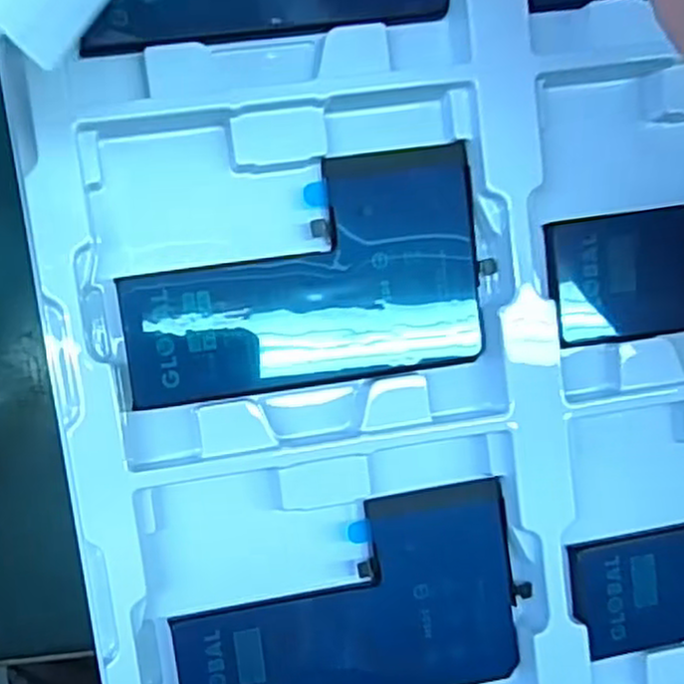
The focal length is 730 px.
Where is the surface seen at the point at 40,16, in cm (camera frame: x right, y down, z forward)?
(-5.7, -6.0, 13.9)

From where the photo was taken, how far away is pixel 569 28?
257 millimetres

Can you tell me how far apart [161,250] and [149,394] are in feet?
0.144

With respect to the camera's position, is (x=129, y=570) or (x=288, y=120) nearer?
(x=129, y=570)

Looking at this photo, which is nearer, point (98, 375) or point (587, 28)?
point (98, 375)

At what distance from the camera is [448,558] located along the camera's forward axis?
236 millimetres

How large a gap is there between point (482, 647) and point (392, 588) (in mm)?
35

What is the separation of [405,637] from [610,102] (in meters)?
0.181

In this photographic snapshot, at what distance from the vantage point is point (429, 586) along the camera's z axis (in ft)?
0.763

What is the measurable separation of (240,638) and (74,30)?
6.57 inches

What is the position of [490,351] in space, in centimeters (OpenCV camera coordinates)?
(4.3, 0.5, 24.0)

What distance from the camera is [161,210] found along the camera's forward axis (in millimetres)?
222

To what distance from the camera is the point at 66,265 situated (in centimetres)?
20.0

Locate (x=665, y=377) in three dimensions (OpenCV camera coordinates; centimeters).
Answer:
(10.0, 1.4, 25.7)

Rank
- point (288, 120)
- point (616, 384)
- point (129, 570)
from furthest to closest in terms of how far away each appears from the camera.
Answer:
point (616, 384) > point (288, 120) > point (129, 570)

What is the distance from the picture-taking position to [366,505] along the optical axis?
0.232 meters

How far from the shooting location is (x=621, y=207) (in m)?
0.264

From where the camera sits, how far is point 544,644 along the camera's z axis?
0.235 m

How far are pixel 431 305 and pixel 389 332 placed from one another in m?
0.015

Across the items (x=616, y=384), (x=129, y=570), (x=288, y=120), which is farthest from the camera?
(x=616, y=384)

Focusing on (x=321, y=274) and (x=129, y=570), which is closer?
(x=129, y=570)

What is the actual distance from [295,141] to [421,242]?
0.048 metres

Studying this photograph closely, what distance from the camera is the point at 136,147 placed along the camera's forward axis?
0.219 meters
